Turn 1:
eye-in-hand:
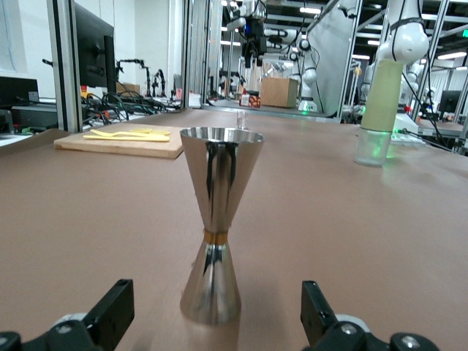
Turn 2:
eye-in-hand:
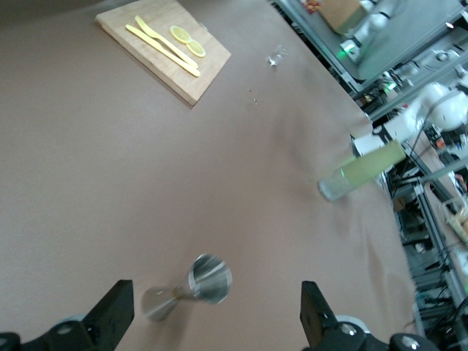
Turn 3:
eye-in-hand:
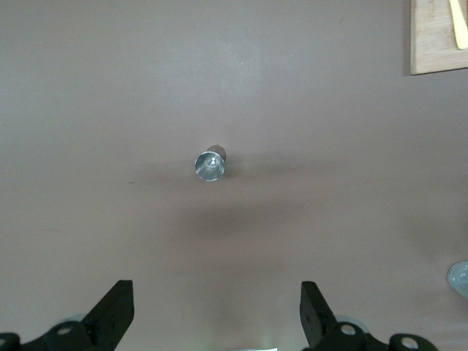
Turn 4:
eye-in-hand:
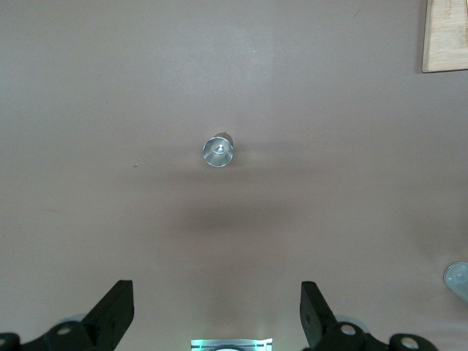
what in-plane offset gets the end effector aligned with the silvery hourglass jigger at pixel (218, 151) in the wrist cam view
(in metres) left 0.020 / up 0.080
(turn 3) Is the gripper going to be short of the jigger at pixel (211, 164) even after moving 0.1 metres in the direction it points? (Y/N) Y
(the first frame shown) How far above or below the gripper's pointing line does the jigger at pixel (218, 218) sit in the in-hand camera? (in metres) up 0.039
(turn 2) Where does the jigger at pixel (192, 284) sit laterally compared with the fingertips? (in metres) left 0.035
